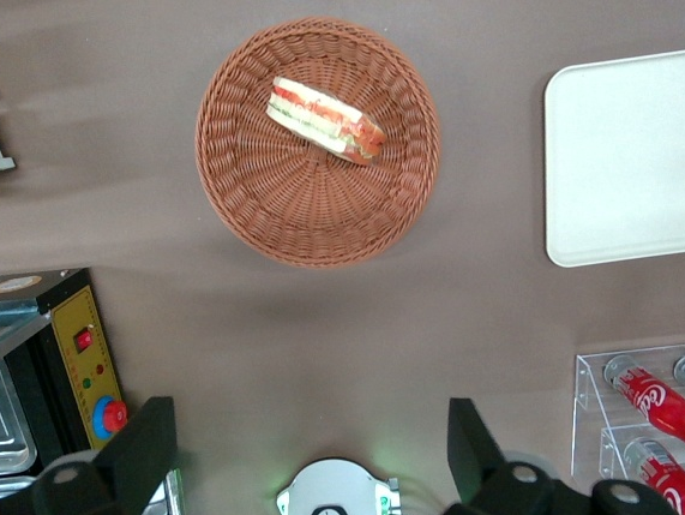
For the reddish-brown woven basket at 252,202 versus the sandwich at 324,121, the deeper object is the reddish-brown woven basket.
The yellow panel at 84,346 is at a depth of 24.5 inches.
How much farther the surface at 589,462 is than the cream tray at 647,155 from the camera: 6.0 inches.
The actual distance between the yellow panel at 84,346 and the surface at 293,171 is close to 14.3 inches.
Judging by eye, the surface at 80,54 is 22.6 inches from the camera.
